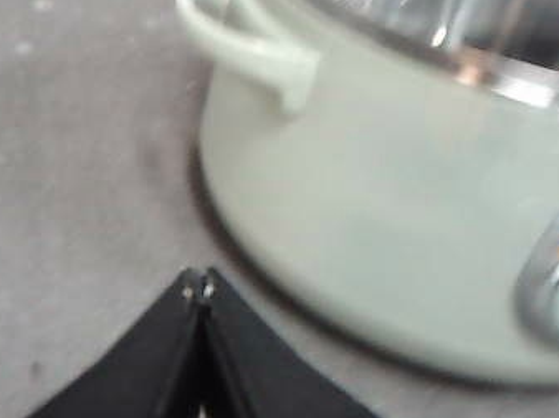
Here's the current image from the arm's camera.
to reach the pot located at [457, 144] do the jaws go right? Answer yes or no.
yes
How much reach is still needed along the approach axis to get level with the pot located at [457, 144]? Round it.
approx. 11 centimetres
